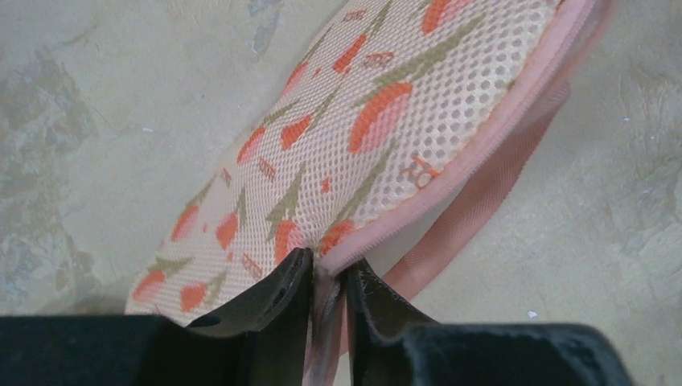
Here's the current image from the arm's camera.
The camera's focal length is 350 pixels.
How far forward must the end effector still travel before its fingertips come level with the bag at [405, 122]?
2.5cm
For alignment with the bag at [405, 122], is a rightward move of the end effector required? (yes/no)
yes
